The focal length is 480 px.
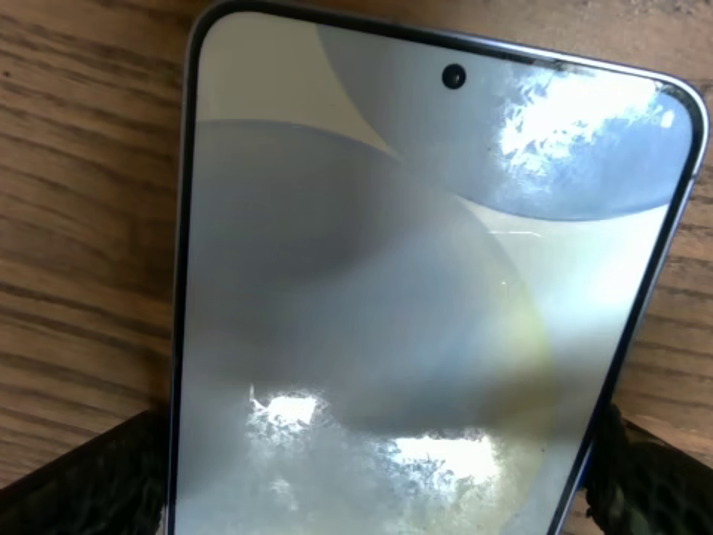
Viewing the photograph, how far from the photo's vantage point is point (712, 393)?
8.9 centimetres

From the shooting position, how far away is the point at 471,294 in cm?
7.8

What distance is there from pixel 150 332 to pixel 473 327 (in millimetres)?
60

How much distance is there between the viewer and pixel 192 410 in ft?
0.293

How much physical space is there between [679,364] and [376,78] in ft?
0.252

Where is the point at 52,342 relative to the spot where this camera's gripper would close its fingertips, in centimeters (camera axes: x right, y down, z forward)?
(-6.3, -2.0, 0.1)

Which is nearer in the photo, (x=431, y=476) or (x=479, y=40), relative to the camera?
(x=479, y=40)

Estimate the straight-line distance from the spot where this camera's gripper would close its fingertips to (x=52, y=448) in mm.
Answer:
69

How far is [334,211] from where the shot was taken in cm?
7.5

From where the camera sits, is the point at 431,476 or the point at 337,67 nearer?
the point at 337,67

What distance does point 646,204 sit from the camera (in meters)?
0.072

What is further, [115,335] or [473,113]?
[115,335]

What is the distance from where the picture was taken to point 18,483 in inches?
2.69

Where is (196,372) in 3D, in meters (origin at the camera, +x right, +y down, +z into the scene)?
(-0.028, 0.018, 0.087)

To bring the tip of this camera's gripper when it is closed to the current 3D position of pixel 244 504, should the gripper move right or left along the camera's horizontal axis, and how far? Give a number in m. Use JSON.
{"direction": "left", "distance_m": 0.027}

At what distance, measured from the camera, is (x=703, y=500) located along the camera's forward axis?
0.061 metres

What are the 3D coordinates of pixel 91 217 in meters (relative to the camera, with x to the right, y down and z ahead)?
(-0.046, -0.009, 0.087)

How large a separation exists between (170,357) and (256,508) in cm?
3.4

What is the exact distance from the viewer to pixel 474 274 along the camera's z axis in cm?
7.7

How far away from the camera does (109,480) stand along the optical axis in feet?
0.258

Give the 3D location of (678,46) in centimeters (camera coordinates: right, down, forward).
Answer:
(5.0, -3.4, 7.1)

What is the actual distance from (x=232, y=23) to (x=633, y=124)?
0.059 metres

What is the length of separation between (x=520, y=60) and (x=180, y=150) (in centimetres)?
5.3
